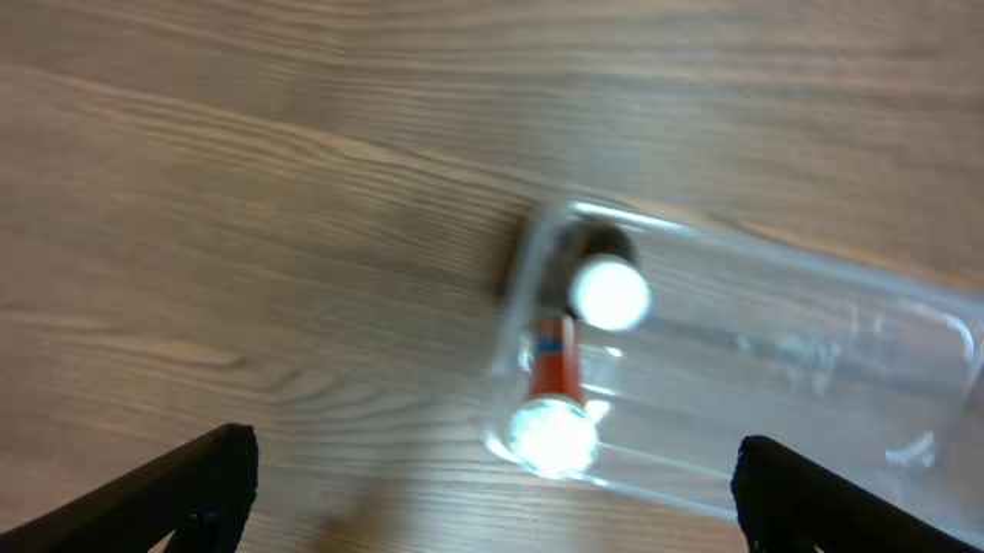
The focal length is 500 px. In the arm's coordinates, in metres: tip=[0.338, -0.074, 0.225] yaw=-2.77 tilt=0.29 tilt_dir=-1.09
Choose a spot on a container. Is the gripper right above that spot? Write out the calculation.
Container: at (794, 346)
Spot straight below the gripper: (504, 269)
Offset right in the image ≈ 0.190 m
Offset up in the image ≈ -0.047 m
Image right, in the arm's axes = (cos(yaw), sin(yaw)) = (cos(-2.77), sin(-2.77)) = (-0.932, -0.363)
Image up, in the arm's axes = (-sin(yaw), cos(yaw)) = (0.363, -0.932)
Move = offset right * image right + offset up * image up = 0.190 * (-0.932, -0.363) + (-0.047) * (0.363, -0.932) = (-0.194, -0.025) m
Target = tip + move = (0.338, -0.074) + (-0.194, -0.025) = (0.144, -0.099) m
Length of the move = sqrt((-0.194)^2 + (-0.025)^2) = 0.196 m
Lined up (within 0.02 m)? 0.196 >= 0.02, so no
